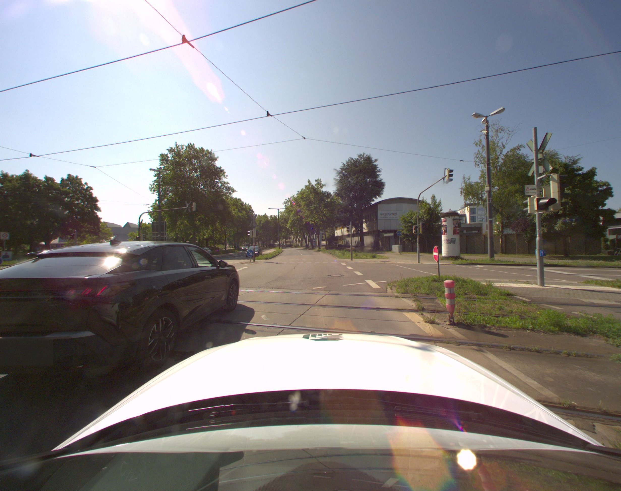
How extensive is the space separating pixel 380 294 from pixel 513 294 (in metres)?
3.66

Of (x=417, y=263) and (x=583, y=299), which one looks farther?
(x=417, y=263)

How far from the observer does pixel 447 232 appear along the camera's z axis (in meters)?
21.3

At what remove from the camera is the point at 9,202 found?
108ft

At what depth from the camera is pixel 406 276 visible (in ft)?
30.6

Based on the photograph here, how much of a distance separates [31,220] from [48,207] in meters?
2.45

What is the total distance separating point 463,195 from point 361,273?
1956 centimetres

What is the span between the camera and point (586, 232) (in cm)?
1918

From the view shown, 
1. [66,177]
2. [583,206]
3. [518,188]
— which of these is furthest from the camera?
[66,177]

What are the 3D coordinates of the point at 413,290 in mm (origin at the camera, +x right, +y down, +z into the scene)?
(3100, 1351, 7280)

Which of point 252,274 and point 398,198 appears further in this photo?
point 398,198

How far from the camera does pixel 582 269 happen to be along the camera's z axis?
40.5 feet

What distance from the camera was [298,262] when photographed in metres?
19.7

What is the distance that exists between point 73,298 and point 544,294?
9.69 m

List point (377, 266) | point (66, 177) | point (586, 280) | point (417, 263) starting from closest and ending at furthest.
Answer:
point (586, 280) → point (377, 266) → point (417, 263) → point (66, 177)

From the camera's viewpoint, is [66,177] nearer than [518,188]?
No

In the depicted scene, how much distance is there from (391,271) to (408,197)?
1431 inches

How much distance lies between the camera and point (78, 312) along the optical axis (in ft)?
7.51

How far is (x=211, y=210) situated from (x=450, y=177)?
3378cm

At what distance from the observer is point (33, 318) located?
2.00 m

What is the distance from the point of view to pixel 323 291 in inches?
311

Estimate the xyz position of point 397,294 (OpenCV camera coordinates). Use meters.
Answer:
(2.56, 1.42, 7.09)

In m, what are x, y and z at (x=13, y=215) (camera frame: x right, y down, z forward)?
(-39.34, -3.98, 33.76)
